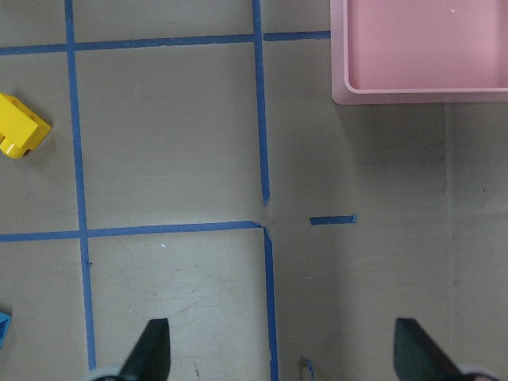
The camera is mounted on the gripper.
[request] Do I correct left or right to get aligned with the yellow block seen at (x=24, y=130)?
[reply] Left.
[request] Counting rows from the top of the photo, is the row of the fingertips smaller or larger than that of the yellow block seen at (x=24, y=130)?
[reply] Larger.
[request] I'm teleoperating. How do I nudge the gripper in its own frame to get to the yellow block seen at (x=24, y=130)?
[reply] 29.4 centimetres to the left, 9.9 centimetres up, 29.3 centimetres forward.
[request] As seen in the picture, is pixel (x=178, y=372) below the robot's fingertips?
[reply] Yes.
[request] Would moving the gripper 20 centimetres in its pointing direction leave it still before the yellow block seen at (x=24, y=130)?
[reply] Yes.
